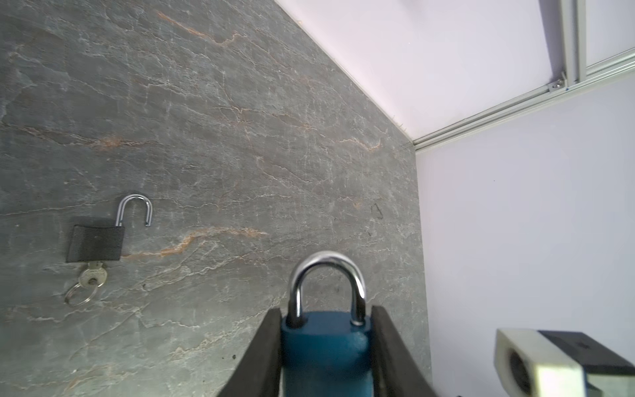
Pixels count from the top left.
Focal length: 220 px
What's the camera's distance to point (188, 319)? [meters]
0.229 meters
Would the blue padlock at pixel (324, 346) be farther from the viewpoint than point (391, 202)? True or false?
false
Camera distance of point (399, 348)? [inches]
2.8 inches
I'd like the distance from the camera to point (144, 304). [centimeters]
20.8 centimeters
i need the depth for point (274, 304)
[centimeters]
29.6 centimeters
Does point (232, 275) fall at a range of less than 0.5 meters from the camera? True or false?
true
